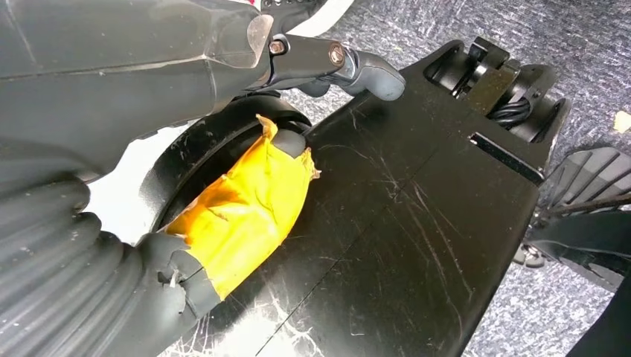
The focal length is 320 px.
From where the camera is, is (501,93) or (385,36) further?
(385,36)

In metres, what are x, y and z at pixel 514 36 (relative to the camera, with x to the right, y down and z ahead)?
(0.208, -0.151, 0.334)

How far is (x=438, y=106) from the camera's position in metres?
0.138

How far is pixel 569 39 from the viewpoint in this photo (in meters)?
0.311

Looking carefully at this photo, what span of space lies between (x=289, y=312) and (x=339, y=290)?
0.63 inches

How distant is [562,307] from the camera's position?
0.356m

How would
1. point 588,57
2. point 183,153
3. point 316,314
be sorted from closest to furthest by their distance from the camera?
1. point 316,314
2. point 183,153
3. point 588,57

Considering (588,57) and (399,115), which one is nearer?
(399,115)

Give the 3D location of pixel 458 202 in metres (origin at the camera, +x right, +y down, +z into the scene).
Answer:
(0.050, 0.008, 0.112)

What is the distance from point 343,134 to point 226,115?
4.7 centimetres

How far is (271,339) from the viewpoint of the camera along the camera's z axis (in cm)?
9.1

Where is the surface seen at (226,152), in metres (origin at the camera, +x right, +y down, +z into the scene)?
(-0.034, -0.011, 0.125)

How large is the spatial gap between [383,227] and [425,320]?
0.030 meters

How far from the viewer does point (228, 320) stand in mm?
95

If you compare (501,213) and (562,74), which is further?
(562,74)

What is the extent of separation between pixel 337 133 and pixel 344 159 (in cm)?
1.2

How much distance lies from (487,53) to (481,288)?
0.124 meters

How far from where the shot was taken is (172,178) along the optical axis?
122 mm

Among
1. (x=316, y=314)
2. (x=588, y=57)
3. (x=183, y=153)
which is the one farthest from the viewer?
(x=588, y=57)

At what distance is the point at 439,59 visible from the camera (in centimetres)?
16.3

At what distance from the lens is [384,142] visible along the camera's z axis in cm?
12.4

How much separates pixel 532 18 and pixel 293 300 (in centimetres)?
37.6

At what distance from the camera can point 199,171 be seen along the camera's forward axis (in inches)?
4.83
